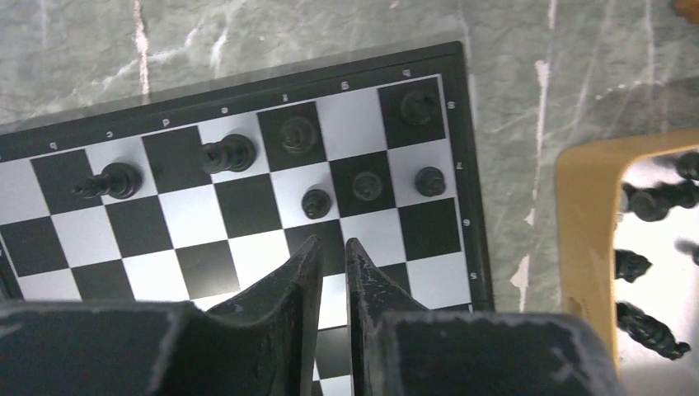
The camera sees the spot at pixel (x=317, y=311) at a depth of 0.131m.
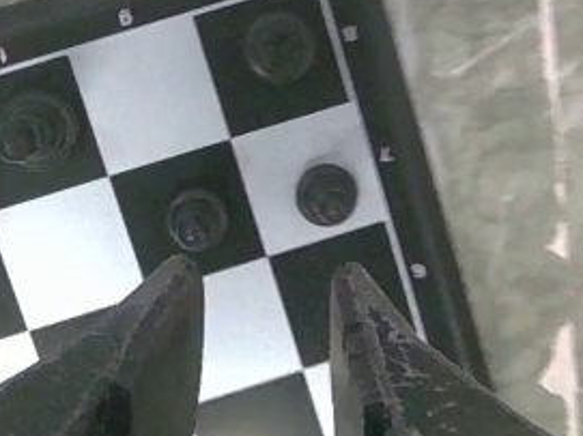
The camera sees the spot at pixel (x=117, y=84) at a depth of 0.228m.
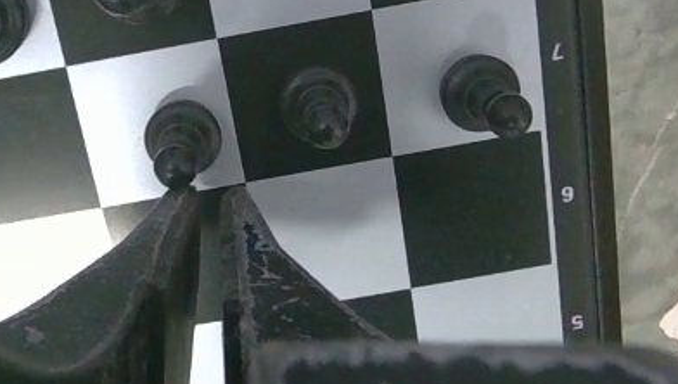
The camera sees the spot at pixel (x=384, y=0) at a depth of 0.149m.
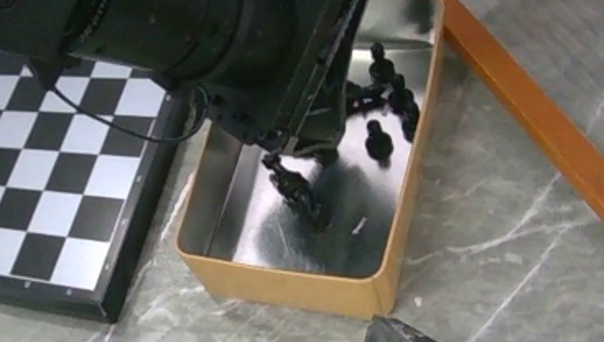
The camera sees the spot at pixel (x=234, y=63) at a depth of 0.315m.
